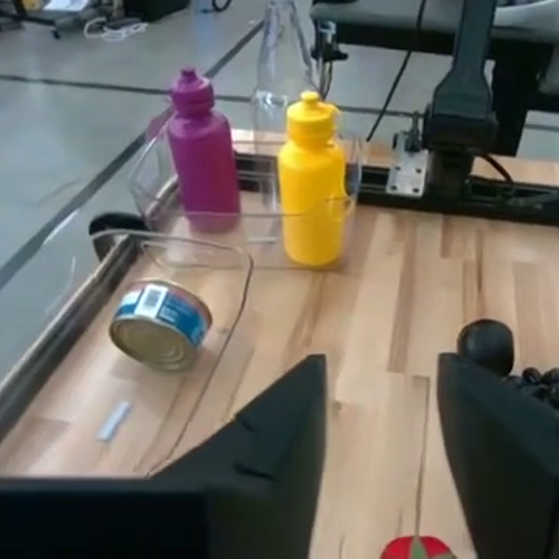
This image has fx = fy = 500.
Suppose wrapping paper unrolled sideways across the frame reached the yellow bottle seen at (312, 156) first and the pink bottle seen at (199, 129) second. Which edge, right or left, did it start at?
right
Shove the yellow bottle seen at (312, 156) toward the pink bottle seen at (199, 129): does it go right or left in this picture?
left
